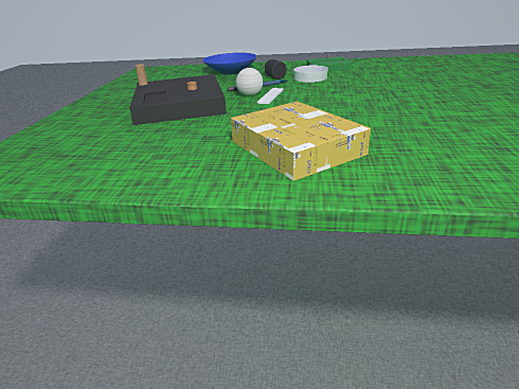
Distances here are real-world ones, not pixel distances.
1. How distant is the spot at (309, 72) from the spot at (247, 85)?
24 centimetres
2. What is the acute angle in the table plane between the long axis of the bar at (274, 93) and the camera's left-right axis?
71 degrees
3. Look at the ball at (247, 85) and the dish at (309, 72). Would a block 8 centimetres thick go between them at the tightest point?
yes
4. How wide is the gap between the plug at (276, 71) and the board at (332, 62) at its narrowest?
8 centimetres
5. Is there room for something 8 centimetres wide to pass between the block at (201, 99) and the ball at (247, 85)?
no
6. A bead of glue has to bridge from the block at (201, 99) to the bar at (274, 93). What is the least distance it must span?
7 centimetres
